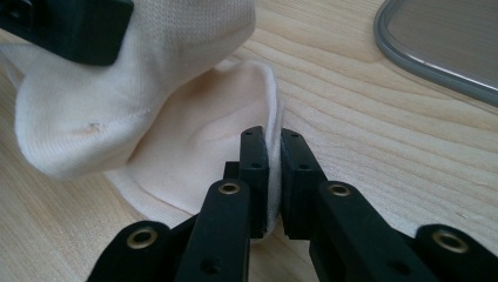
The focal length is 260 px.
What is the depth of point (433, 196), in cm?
10.0
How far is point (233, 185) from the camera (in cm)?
6.9
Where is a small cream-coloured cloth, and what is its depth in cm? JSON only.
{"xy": [142, 119], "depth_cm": 9.1}
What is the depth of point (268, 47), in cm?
15.3
